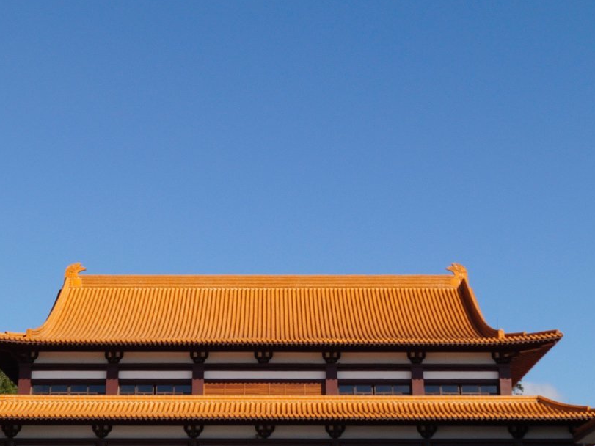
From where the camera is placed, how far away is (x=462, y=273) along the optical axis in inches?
1965

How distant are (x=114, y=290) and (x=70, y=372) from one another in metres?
6.95

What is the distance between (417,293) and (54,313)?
53.8 ft

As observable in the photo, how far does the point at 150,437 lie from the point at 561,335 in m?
16.6

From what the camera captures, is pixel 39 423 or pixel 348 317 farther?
pixel 348 317

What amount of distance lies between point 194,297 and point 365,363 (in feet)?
30.8

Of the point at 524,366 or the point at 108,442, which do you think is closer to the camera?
the point at 108,442

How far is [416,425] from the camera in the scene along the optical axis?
39.3 metres

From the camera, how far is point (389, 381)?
4286 centimetres

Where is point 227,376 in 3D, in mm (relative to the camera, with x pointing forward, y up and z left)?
(42875, -6167, 2810)

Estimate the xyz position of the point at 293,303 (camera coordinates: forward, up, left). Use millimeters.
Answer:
(47952, -3604, 180)

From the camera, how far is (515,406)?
4005cm

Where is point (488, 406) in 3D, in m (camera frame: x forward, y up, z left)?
(39.84, -6.80, -7.07)

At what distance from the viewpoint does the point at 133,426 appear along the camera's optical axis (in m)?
39.8

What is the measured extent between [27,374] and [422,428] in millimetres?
15784

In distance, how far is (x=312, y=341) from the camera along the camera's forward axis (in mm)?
41836

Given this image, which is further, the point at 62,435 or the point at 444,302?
the point at 444,302

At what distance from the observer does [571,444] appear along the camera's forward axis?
131ft

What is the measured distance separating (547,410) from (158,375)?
1508cm

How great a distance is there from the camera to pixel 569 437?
39.9 meters

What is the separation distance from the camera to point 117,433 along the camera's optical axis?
130 ft
